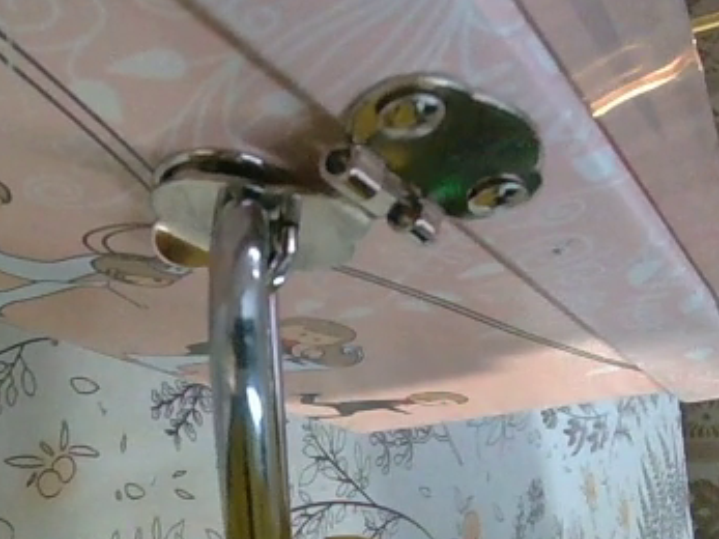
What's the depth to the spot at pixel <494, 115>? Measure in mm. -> 64 millimeters
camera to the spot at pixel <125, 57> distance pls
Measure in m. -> 0.058 meters
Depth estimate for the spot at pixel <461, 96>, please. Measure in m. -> 0.062 meters
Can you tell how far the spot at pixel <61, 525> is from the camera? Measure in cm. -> 13.6 centimeters
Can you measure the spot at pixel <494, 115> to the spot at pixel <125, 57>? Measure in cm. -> 2.8 centimeters
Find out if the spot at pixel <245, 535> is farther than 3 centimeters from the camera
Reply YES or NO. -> YES
